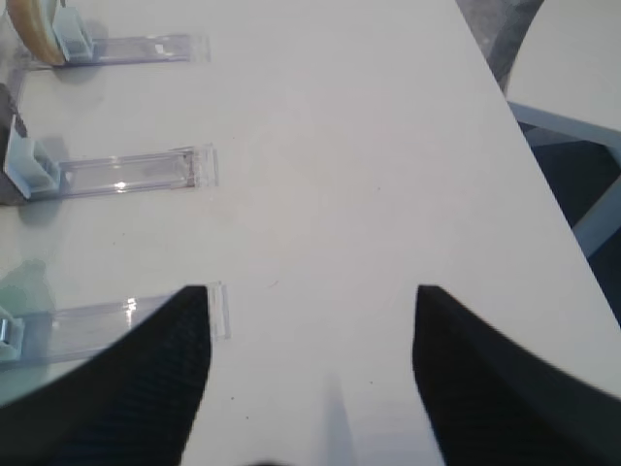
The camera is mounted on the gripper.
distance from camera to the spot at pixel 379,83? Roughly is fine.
449 mm
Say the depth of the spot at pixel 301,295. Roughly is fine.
334 mm
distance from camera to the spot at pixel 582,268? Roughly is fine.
355 mm
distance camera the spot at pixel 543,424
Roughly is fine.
61 mm
